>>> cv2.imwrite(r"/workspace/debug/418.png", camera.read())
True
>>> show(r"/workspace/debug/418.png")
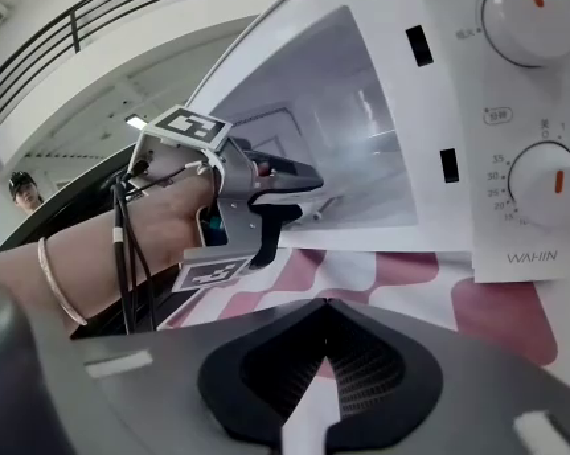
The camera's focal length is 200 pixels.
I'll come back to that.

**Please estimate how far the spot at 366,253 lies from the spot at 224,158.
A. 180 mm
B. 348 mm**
A.

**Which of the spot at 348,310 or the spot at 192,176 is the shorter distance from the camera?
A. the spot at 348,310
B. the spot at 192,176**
A.

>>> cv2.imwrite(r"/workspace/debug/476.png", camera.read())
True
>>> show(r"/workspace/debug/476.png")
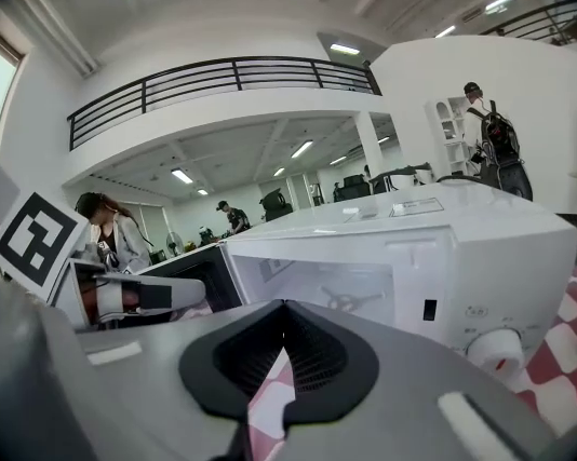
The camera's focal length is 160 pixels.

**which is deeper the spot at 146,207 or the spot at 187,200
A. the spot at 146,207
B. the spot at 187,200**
B.

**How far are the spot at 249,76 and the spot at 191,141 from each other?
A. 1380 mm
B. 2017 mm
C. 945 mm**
A.

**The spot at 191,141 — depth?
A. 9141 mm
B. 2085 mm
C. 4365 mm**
B.

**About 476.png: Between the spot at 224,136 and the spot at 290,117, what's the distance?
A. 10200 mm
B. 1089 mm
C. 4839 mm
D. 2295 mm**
B.

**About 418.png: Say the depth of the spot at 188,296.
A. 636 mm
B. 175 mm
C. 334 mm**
C.

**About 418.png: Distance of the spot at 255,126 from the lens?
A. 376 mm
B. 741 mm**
A.

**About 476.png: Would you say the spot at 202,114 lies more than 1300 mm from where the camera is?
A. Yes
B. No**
A.

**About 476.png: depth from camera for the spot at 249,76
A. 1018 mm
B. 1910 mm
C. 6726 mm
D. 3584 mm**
B.

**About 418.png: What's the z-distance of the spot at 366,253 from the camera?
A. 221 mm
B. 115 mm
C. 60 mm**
A.

